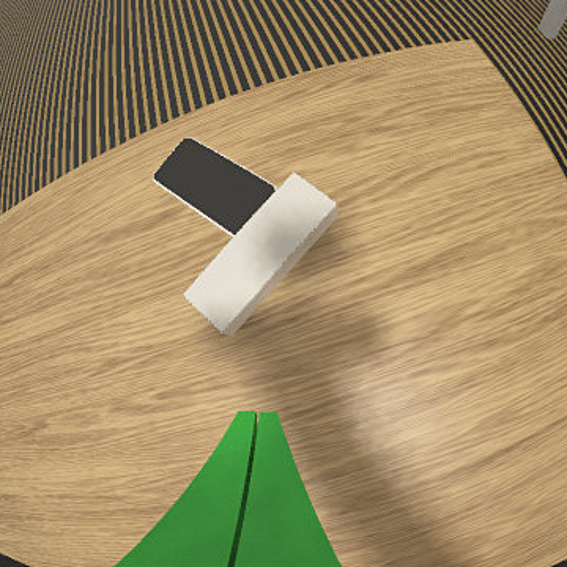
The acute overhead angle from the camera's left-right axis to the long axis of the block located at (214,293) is 48°.
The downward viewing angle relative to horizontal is 76°.
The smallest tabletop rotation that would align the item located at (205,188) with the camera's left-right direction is 37°.
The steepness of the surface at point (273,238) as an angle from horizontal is 0°.
